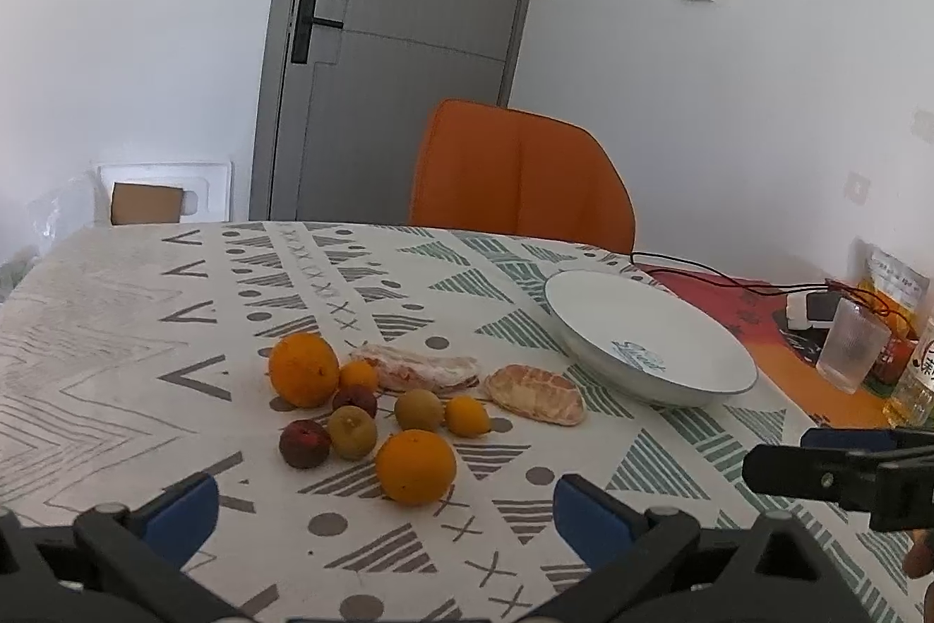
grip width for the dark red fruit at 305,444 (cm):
2.6
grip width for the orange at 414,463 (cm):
3.9
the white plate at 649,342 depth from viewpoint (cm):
45.0
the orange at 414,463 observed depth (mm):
243
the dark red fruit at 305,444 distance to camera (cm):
25.8
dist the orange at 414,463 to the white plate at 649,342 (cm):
31.7
